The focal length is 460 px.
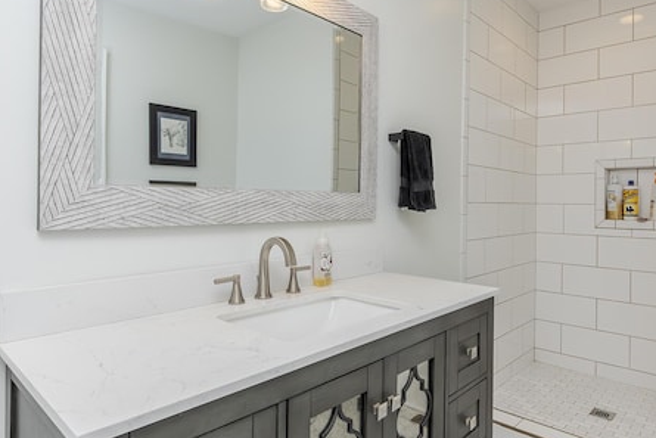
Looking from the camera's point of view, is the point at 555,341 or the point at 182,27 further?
the point at 555,341

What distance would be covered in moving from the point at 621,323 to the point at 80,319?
2858mm

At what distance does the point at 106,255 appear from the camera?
1.12m

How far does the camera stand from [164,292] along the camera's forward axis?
3.90 ft

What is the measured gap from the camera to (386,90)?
1.83 meters

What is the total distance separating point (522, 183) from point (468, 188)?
0.75 m

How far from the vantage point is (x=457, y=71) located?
2.24m

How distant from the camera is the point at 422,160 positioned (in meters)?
1.83

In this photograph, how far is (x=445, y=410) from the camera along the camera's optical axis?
1.22 meters

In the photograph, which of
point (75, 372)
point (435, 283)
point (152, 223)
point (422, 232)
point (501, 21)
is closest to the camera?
point (75, 372)

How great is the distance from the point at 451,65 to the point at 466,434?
1.65 meters

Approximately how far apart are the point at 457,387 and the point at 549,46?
2588mm

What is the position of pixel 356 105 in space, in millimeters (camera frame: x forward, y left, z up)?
(1693, -108, 419)

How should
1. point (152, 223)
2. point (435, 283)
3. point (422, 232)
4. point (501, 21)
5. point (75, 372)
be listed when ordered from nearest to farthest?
point (75, 372), point (152, 223), point (435, 283), point (422, 232), point (501, 21)

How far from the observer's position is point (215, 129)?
4.35 feet

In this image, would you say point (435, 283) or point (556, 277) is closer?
point (435, 283)

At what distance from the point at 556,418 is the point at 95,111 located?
2.38 meters

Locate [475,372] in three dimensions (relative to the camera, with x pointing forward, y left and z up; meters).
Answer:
(1.35, -0.45, -0.46)

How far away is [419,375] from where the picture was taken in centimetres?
115

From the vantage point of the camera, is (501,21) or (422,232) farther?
(501,21)

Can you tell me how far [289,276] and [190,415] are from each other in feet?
2.48

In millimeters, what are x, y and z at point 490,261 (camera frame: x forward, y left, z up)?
(2495, -910, -239)

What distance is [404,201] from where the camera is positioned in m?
1.82
